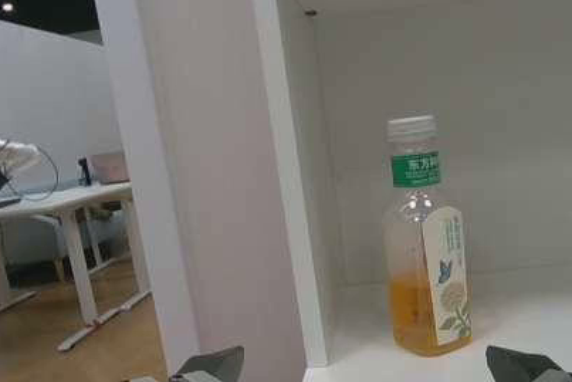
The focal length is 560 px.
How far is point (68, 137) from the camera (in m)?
5.18
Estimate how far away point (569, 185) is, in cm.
67.5
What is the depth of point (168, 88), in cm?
70.3
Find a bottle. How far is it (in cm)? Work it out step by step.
Pixel: (423, 229)
Endpoints: (413, 118), (434, 354)
Size in pixels = √((434 − 413)² + (354 − 118)²) = 237 px
Actual size ≈ 20.1 cm
Depth = focal length × actual size / size in pixels = 560 × 20.1 / 237 = 47.5 cm
